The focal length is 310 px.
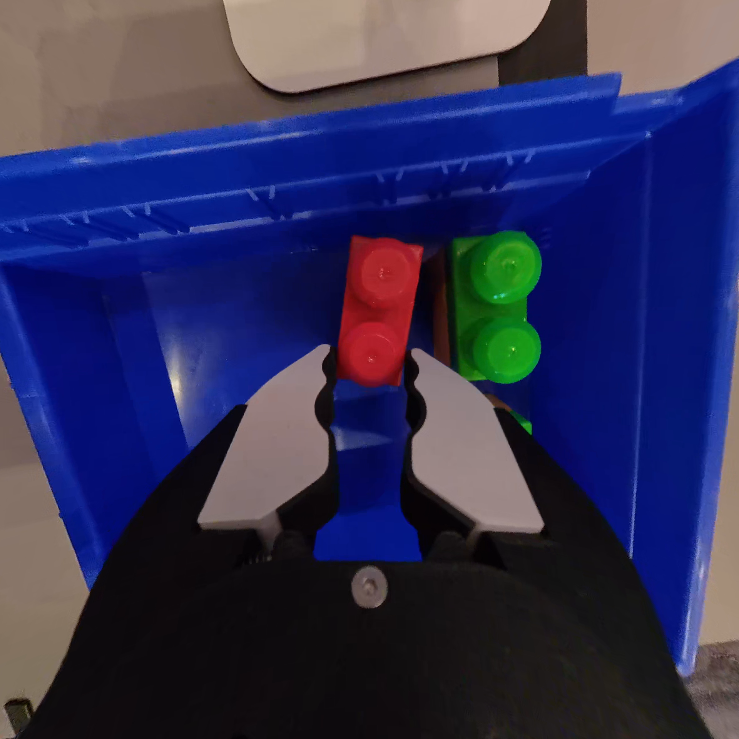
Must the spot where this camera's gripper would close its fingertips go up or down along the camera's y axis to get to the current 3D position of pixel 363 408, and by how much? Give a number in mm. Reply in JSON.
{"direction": "down", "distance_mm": 34}

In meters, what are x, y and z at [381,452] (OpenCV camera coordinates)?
(0.008, 0.057, 0.213)

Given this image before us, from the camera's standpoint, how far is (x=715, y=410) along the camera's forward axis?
0.337 feet

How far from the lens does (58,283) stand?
6.65 inches

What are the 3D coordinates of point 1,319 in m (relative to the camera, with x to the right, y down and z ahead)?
(-0.176, -0.024, 0.148)

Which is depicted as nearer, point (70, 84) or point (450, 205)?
point (450, 205)

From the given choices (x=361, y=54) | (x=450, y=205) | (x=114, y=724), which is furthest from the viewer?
(x=361, y=54)

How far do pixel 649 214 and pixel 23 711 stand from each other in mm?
541

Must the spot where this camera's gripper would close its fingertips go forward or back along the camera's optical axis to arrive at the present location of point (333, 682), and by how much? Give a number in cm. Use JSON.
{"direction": "back", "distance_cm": 10.4}

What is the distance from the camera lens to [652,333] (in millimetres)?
118

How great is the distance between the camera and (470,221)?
167 mm

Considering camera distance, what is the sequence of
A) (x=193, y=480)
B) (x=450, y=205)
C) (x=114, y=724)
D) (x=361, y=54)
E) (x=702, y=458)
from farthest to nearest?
(x=361, y=54) → (x=450, y=205) → (x=702, y=458) → (x=193, y=480) → (x=114, y=724)

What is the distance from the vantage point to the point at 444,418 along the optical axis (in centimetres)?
9.0

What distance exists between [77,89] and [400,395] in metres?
0.25

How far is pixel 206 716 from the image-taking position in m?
0.04

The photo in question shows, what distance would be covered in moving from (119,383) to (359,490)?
0.17 m

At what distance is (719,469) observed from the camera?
107 millimetres

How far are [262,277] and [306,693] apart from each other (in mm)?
188

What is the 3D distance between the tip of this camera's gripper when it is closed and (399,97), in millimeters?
147

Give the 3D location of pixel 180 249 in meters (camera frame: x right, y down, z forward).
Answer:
(-0.097, -0.062, 0.159)

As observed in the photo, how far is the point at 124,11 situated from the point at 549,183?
23.6 cm

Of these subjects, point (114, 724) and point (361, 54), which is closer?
point (114, 724)

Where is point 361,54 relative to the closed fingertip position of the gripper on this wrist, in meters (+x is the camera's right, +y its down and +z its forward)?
(-0.005, -0.161, 0.020)

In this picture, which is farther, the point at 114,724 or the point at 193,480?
the point at 193,480

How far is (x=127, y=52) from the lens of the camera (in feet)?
0.55

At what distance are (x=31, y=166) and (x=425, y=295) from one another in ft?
0.55

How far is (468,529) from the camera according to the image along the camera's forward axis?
0.06 meters
